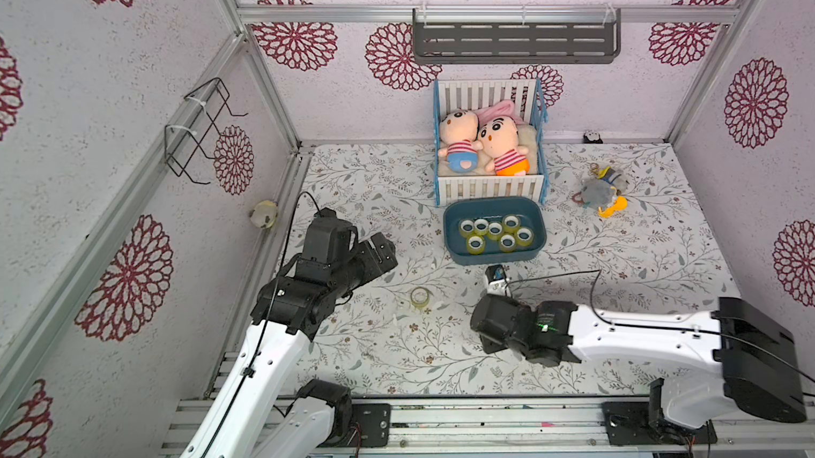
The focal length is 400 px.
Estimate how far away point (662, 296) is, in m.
0.924
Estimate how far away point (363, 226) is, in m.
1.051
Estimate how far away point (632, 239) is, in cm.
102.3
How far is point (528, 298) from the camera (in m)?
0.923
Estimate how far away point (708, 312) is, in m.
0.465
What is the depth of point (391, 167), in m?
1.178
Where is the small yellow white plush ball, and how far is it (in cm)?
(265, 212), 104.7 cm
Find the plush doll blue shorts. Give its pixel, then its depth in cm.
(459, 132), 107.8 cm
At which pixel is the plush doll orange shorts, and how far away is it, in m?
(498, 140), 1.042 m
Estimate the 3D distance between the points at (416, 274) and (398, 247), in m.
0.091
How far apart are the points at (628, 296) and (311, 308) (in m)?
0.721
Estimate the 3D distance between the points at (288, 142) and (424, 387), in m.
0.839
